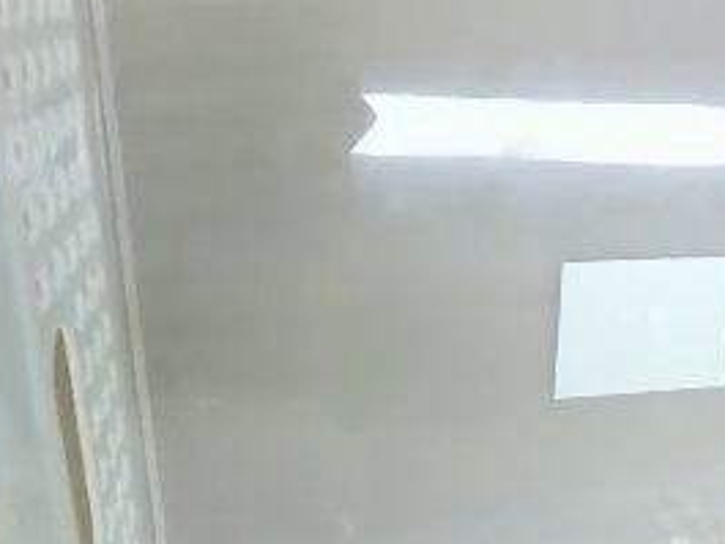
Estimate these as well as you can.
Now find how far the plain white rectangle at (647, 323) is from point (679, 490). Give it in millimetres. A rough figure will do. Leave out the unit. 52
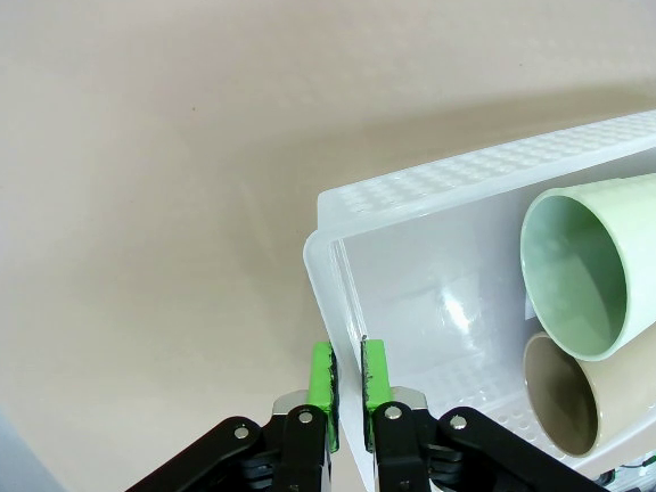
Now find how far point (411, 450) is from the mint cup at (587, 256). Give it in millimetres. A rough figure will do. Leave out the unit. 160
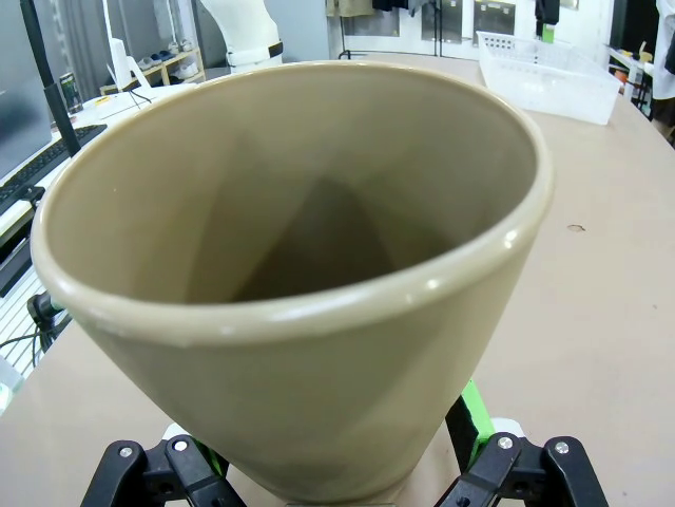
Now find how far point (83, 418) is from point (212, 61). Give it in millimetres. A rough figure will do. Leave out the unit. 4866
